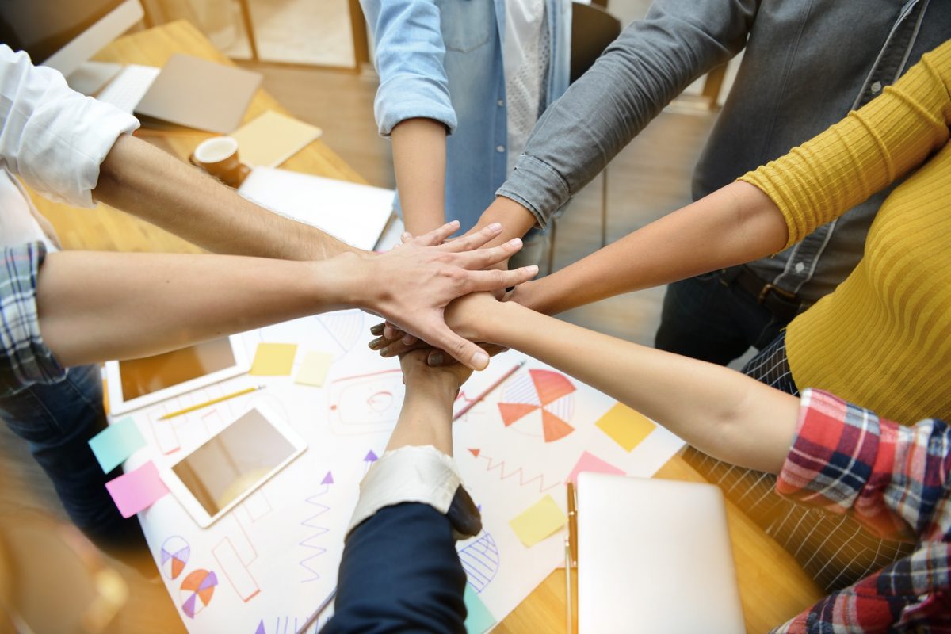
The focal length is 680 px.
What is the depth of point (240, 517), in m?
0.937
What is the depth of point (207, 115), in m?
1.500
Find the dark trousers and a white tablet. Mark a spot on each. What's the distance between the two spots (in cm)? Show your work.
Dark trousers: at (713, 320), depth ≈ 123.0 cm
White tablet: at (172, 373), depth ≈ 107.4 cm
Gap in the image plane ≈ 91.4 cm
Depth gap = 123.0 - 107.4 = 15.6 cm
Total distance = √(gap in the image plane² + depth gap²) = √(91.4² + 15.6²) = 92.7 cm
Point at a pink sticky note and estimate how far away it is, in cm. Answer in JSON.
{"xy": [137, 490], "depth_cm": 96.1}
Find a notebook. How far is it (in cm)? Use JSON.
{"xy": [323, 203], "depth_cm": 132.4}
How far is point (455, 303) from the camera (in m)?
0.972
